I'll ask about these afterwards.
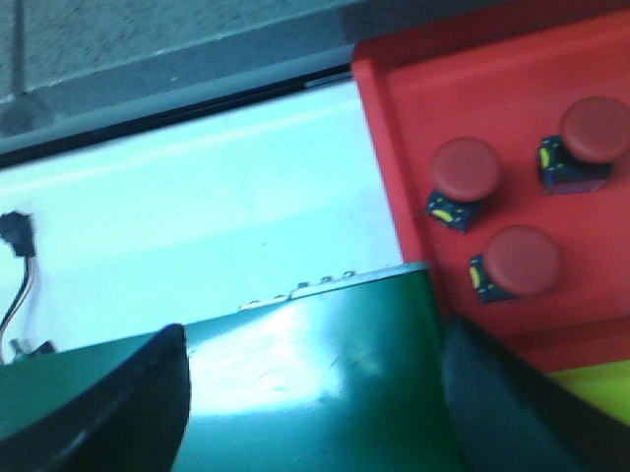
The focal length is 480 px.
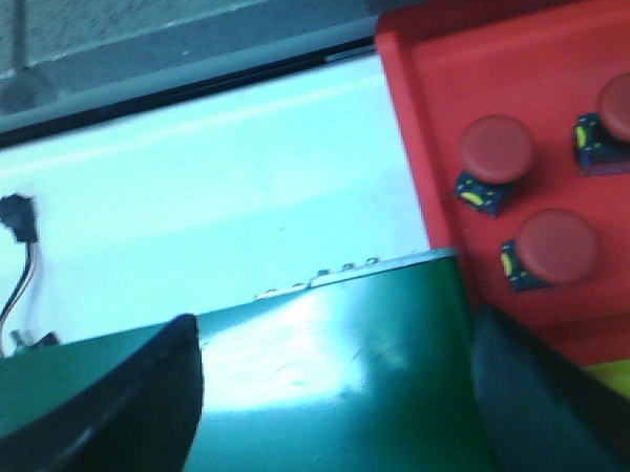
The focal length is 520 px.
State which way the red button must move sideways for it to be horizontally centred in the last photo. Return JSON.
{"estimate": "left"}
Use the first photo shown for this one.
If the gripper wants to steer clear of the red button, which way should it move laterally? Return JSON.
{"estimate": "left"}
